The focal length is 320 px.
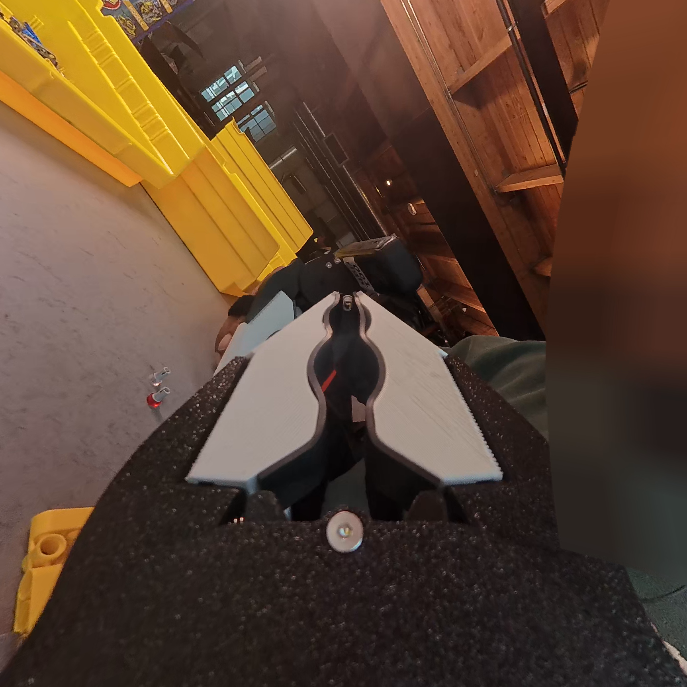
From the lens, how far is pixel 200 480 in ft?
0.22

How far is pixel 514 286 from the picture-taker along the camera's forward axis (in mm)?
4297

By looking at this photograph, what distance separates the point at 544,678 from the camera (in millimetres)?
40

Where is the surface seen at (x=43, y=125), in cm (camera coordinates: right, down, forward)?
(-26.4, -19.4, 28.3)

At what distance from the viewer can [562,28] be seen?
7.664 feet

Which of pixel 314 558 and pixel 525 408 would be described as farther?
pixel 525 408

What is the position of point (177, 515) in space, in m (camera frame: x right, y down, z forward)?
(-0.030, 0.031, 0.061)

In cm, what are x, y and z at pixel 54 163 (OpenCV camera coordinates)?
(-24.0, -15.1, 26.9)

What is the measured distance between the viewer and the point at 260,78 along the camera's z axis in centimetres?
447.5

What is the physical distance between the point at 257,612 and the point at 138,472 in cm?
3.8

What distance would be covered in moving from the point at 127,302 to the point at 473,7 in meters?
4.31

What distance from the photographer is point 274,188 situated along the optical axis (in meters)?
0.70

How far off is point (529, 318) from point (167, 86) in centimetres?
474.8

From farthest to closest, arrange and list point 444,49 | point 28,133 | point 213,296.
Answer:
1. point 444,49
2. point 213,296
3. point 28,133

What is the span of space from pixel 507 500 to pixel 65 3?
69.2 centimetres

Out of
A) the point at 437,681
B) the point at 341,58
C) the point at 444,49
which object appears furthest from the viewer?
the point at 341,58

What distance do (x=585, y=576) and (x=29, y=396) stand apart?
0.617ft

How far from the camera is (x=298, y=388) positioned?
86 mm

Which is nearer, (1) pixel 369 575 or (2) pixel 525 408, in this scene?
(1) pixel 369 575

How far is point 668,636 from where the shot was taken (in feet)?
0.54

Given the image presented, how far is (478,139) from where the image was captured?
3693mm

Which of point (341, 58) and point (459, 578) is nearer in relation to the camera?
point (459, 578)

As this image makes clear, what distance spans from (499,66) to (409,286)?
4180 millimetres
